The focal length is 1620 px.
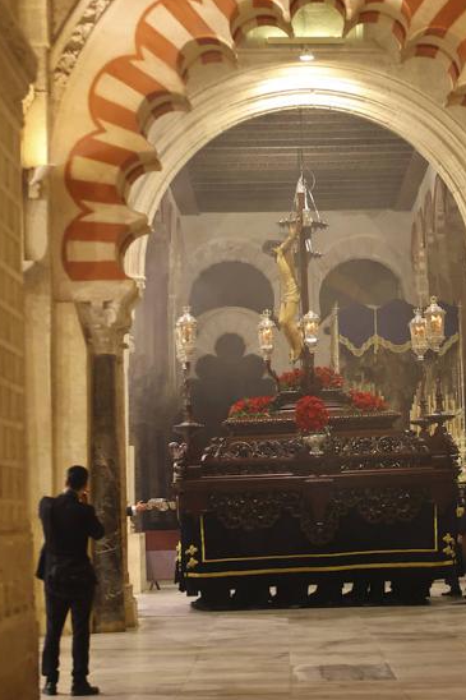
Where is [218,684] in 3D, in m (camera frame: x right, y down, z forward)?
(-0.07, 1.66, 8.13)

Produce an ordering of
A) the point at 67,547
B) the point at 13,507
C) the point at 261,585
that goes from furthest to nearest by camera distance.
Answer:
the point at 261,585
the point at 67,547
the point at 13,507

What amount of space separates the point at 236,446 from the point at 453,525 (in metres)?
1.97

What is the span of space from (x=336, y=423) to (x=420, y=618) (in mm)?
4310

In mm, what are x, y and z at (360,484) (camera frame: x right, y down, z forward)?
(1053, 1110, 13416)

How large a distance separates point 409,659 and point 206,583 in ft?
15.2

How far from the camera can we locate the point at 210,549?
13410 millimetres

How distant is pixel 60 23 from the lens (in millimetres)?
11037

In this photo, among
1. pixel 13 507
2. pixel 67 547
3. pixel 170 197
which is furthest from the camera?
pixel 170 197

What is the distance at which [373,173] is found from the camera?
24869mm

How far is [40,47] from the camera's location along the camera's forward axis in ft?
35.7

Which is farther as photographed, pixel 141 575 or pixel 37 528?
pixel 141 575

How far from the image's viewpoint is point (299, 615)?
12.7 meters

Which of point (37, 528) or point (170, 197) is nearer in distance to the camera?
point (37, 528)

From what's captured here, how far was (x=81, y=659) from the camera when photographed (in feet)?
26.0

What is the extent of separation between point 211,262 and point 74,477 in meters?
19.0

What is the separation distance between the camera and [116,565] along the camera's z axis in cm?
1149

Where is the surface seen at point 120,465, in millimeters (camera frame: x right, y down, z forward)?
(-793, 815, 11540)

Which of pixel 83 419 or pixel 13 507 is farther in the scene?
pixel 83 419

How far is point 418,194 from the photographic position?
83.3ft

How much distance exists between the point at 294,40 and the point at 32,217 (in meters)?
6.72

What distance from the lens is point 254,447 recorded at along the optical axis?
45.7 ft

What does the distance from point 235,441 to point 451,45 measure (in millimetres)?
4681
